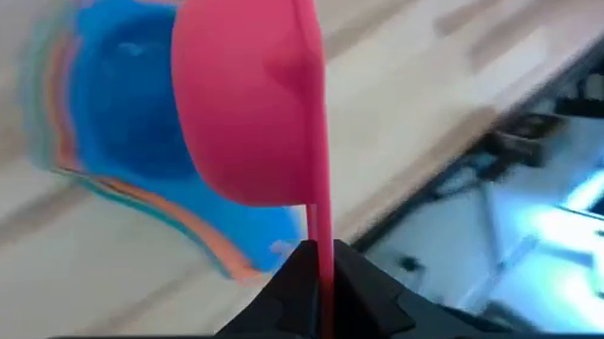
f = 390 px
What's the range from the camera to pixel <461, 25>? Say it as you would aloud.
Thirteen inches.
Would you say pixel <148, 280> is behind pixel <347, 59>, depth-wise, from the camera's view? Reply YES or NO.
NO.
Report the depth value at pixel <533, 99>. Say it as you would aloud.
Seventeen inches.
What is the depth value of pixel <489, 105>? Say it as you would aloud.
Fifteen inches.
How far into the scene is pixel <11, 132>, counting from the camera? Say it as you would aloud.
Seven inches.
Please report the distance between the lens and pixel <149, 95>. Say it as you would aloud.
Eight inches.
